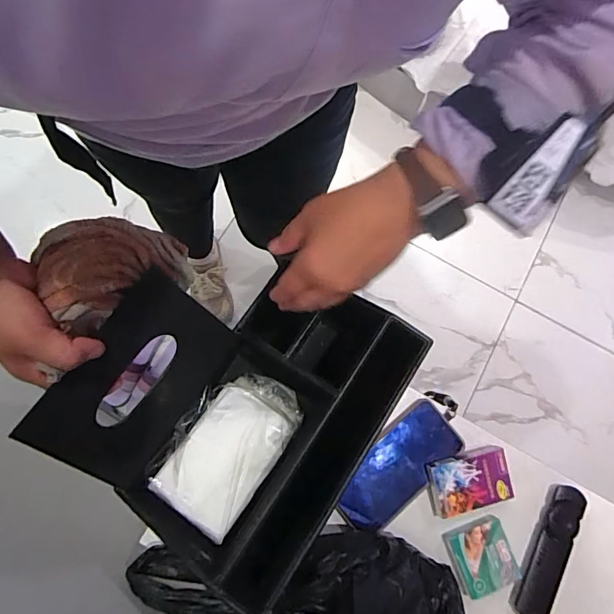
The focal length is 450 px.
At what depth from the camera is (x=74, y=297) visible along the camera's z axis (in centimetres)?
35.6

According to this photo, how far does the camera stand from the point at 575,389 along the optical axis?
4.004 ft

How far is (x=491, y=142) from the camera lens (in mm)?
281

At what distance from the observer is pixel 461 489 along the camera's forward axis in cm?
51.3

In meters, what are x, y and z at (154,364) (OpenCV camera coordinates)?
(-0.139, 0.052, 0.410)

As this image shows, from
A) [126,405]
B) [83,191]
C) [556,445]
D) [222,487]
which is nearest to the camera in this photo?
[126,405]

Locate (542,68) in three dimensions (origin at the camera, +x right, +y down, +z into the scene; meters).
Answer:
(0.145, -0.147, 0.270)

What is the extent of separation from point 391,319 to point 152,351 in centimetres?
22.3

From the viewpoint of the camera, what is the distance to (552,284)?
1.270 metres

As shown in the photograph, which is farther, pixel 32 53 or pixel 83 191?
pixel 83 191

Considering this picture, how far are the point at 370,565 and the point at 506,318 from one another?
3.099 ft

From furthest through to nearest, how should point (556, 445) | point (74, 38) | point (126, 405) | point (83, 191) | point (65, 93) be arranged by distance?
1. point (83, 191)
2. point (556, 445)
3. point (126, 405)
4. point (65, 93)
5. point (74, 38)

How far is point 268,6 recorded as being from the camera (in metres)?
0.185

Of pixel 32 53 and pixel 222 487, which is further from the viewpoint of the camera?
pixel 222 487

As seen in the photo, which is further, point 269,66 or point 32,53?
point 269,66

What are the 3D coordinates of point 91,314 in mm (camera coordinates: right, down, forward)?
(-176, 5, 362)

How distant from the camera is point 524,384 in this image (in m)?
1.173

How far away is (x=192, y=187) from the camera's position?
762 mm

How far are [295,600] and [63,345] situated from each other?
0.300 meters

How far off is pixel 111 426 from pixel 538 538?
47.7 centimetres

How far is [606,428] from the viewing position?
119.4 cm

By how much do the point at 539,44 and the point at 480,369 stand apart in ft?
3.337

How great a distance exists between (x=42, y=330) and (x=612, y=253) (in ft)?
4.925
